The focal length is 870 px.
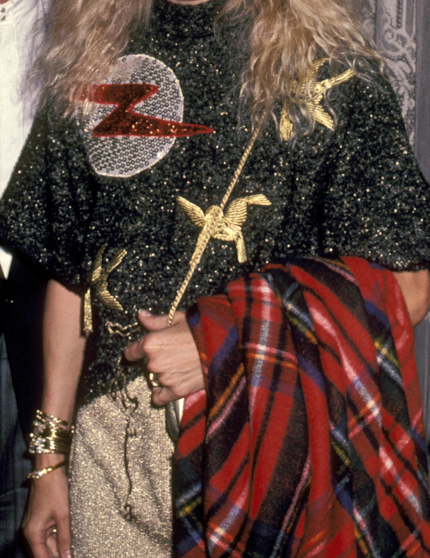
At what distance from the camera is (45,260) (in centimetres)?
142

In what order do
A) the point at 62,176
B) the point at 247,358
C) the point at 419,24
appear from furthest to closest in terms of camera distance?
the point at 419,24, the point at 62,176, the point at 247,358

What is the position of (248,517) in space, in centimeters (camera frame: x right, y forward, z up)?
(4, 119, -31)

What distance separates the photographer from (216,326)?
1205 mm

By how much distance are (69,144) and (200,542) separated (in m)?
0.63

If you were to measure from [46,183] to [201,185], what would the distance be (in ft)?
0.94

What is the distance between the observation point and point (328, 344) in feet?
3.93

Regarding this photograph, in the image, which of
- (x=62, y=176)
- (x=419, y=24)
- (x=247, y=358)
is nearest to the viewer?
(x=247, y=358)

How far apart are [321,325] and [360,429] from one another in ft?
0.48

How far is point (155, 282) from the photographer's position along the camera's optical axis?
51.5 inches

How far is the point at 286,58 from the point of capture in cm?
129

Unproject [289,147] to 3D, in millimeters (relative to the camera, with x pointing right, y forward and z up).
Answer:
(109, 1270, 192)

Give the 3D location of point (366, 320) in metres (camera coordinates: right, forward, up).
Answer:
(0.21, 1.22, -0.05)

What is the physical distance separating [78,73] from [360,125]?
48 cm

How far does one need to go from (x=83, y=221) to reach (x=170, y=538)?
51 centimetres

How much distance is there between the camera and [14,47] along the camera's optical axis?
66.6 inches

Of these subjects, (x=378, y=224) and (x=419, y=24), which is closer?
(x=378, y=224)

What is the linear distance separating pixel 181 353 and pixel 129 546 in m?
0.36

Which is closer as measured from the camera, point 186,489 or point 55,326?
point 186,489

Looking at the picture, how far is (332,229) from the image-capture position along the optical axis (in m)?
1.26

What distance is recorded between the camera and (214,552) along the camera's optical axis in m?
1.20

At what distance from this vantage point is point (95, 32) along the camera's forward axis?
1.42 metres

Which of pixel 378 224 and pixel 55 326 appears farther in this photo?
pixel 55 326
